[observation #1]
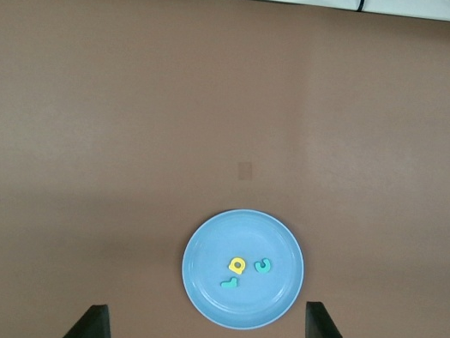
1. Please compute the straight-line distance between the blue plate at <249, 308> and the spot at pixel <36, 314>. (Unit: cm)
About 36.7 cm apart.
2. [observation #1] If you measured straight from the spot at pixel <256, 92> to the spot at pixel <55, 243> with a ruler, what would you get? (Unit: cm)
~42.6 cm
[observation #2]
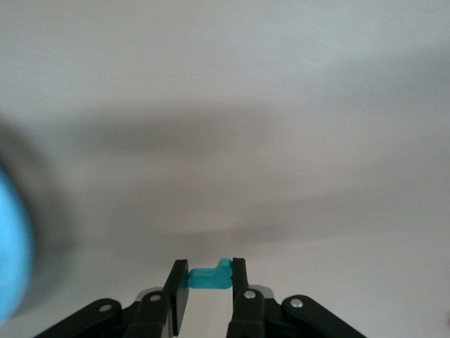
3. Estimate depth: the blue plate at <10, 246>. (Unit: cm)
The depth is 18.7 cm.
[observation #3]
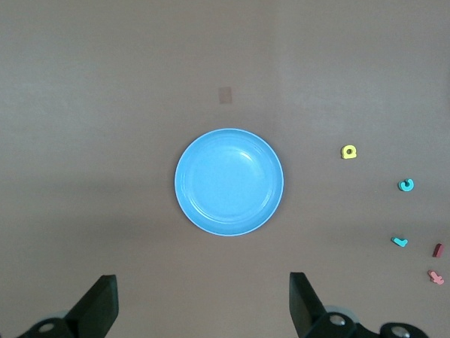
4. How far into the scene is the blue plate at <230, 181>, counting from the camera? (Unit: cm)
Estimated at 55.0 cm.
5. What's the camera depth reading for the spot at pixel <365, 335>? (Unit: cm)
It's roughly 10.2 cm from the lens.
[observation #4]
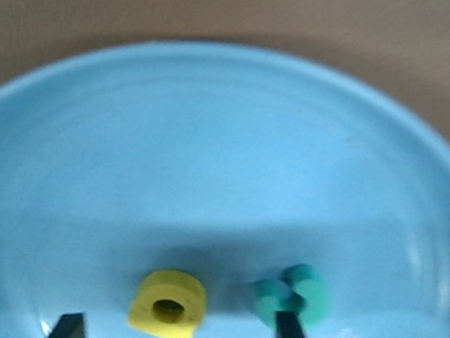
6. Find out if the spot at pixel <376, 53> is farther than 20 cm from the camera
No
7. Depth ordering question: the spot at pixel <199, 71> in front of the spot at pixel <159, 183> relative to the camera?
Yes
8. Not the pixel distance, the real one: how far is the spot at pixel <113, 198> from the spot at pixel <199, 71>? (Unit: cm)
Estimated: 5.3 cm.
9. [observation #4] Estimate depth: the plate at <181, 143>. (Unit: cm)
Close to 15.3 cm.
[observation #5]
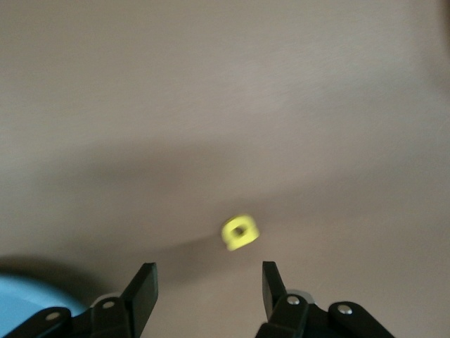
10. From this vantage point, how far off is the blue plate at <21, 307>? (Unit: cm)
Roughly 22.5 cm.
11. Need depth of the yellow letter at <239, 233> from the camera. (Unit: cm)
That's 23.7 cm.
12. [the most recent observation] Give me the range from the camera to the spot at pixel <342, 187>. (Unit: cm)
Its depth is about 24.1 cm.
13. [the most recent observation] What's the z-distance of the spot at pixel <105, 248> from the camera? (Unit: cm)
It's roughly 22.7 cm from the lens.
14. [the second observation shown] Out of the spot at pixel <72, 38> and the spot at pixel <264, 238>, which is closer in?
the spot at pixel <72, 38>
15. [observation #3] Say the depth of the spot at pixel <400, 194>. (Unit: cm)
Its depth is about 56.4 cm.
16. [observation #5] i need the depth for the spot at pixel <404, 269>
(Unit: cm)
26.2 cm from the camera.
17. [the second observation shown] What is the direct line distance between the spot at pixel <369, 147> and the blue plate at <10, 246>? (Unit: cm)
It's about 25.9 cm.
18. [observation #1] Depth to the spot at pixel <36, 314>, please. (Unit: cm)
Maybe 56.1 cm.
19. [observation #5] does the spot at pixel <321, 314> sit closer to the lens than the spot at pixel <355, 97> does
Yes
